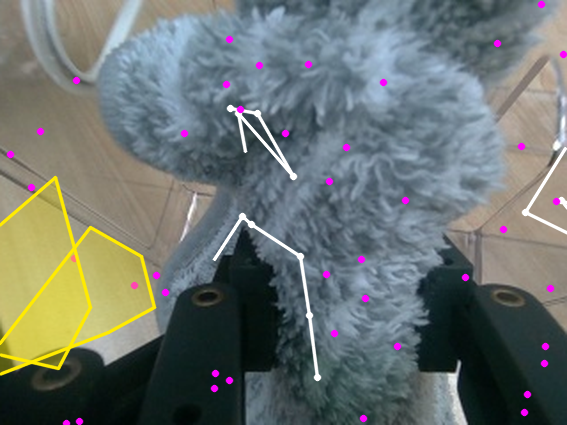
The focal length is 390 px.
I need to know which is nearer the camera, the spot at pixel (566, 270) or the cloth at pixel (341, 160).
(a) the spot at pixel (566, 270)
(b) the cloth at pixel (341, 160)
(b)
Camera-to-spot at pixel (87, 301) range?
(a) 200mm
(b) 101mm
(a)
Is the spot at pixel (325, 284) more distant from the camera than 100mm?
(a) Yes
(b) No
(b)
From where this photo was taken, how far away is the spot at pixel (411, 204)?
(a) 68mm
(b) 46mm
(a)
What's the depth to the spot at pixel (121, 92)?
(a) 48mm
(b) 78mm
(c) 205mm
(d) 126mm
(b)
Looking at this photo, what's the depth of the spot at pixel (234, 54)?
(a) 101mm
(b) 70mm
(b)
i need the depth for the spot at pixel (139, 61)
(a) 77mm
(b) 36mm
(a)
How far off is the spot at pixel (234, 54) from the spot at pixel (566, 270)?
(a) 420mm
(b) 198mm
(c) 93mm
(b)
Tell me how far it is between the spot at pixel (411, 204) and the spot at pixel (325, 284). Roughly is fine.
22mm
